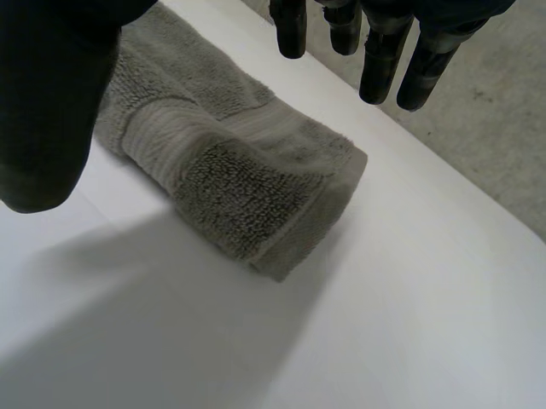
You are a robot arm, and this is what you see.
Report the depth value at the spot at [437, 140].
A) 30.5 centimeters
B) 16.4 centimeters
C) 56.4 centimeters
D) 104.6 centimeters
Answer: C
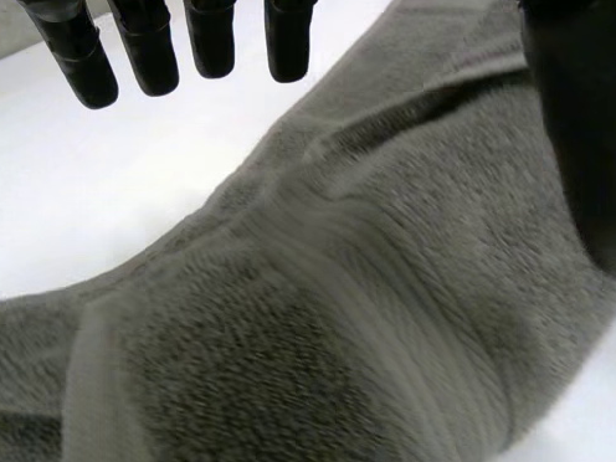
Report the depth value at the spot at [133, 198].
A) 212.7 centimeters
B) 112.8 centimeters
C) 31.8 centimeters
D) 59.9 centimeters
Answer: C
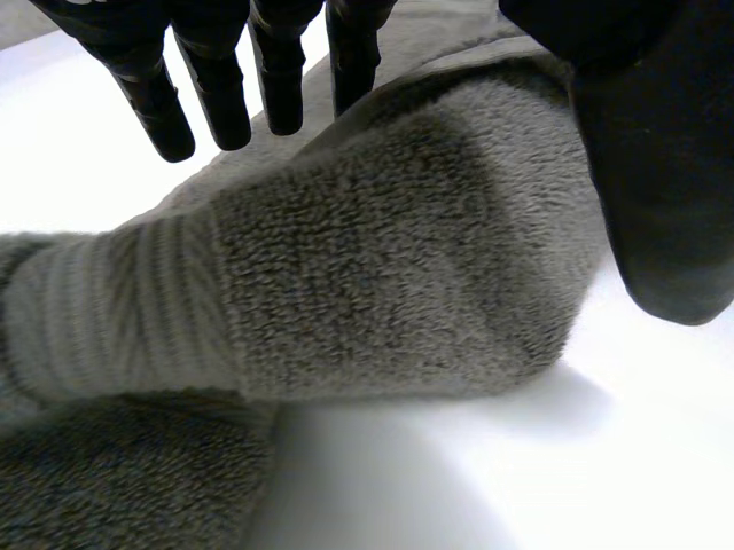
Report the depth value at the spot at [109, 88].
A) 84.7 centimeters
B) 8.4 centimeters
C) 18.1 centimeters
D) 39.1 centimeters
Answer: D
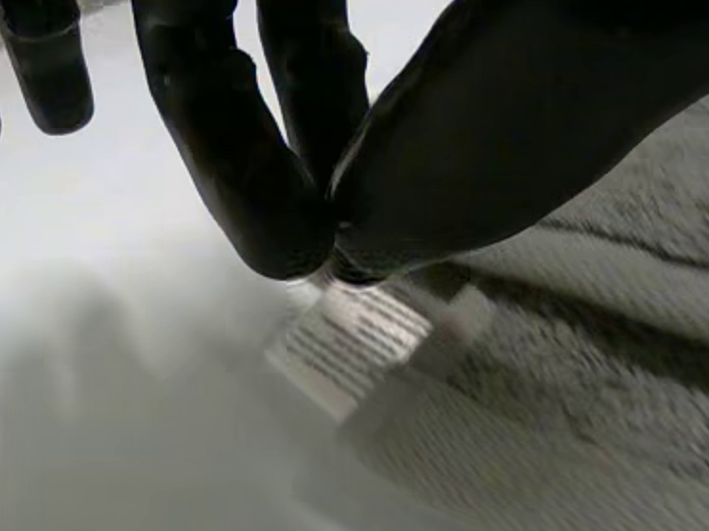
Report the depth value at the spot at [96, 136].
A) 34.4 centimeters
B) 72.9 centimeters
Answer: A
